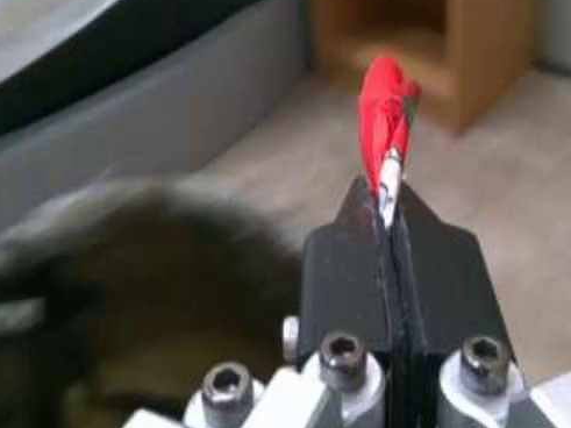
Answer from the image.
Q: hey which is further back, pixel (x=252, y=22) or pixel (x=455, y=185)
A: Pixel (x=252, y=22).
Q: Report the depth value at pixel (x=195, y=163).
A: 1169 millimetres.
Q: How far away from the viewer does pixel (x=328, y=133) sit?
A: 1203 millimetres.
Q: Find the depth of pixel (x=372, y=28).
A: 1344 millimetres.
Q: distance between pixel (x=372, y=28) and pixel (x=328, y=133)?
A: 273 millimetres.
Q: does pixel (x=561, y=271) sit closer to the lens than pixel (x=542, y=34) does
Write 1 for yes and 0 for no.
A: 1
